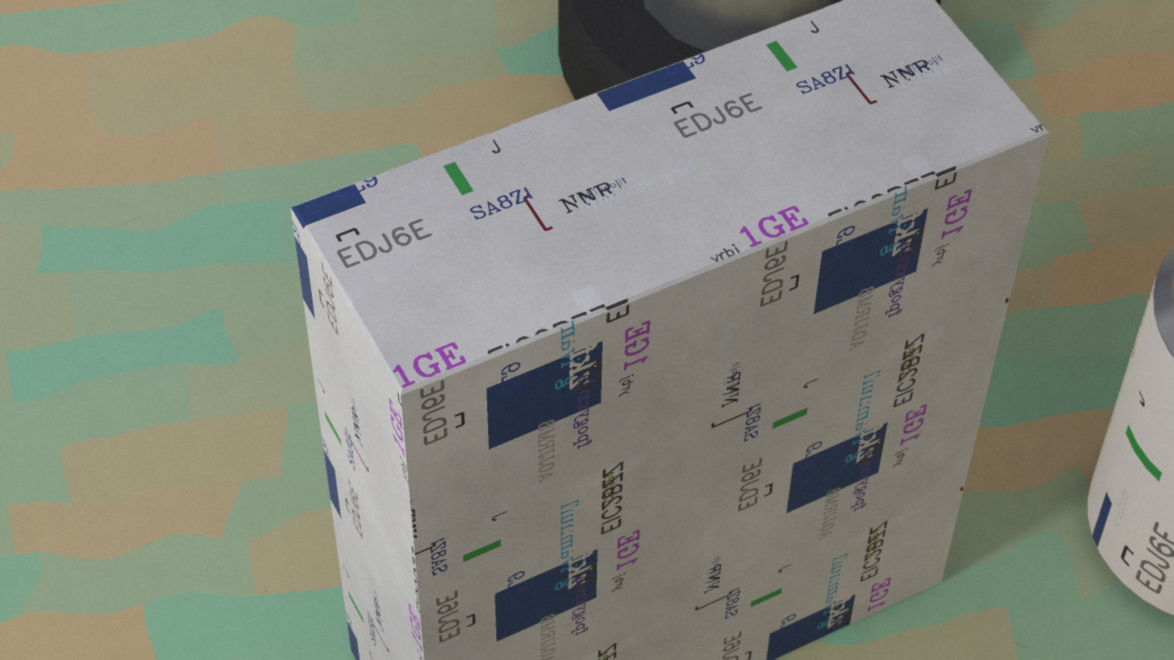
Prompt: Please tell me the depth of the point at 664,155 as seen from the camera.
Response: Approximately 54.6 cm.

Prompt: Given the point at 5,406 and the point at 688,278, return the one closer to the camera.
Response: The point at 688,278 sits closer.

Prompt: camera distance: the point at 655,334 less than the point at 94,290?
Response: yep

Prompt: Tell me the distance from the camera to the box @ 672,350.
Response: It's about 54.3 cm away.

